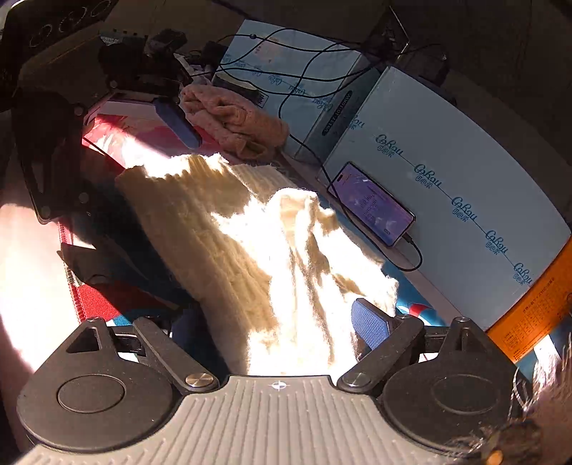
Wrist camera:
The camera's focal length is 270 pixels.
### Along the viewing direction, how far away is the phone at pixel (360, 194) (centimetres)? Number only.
43.9

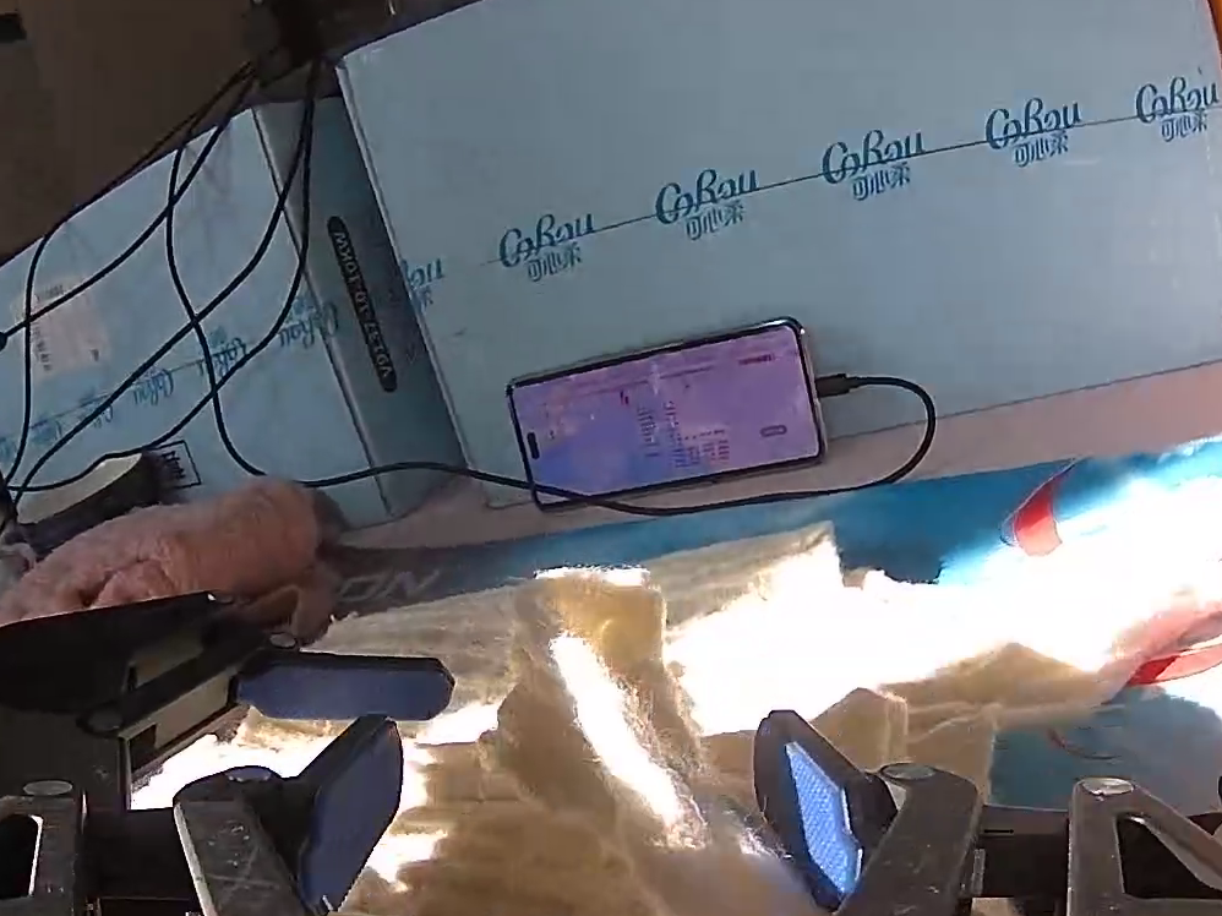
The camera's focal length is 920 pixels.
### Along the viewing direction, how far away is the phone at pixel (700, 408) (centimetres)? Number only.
44.5

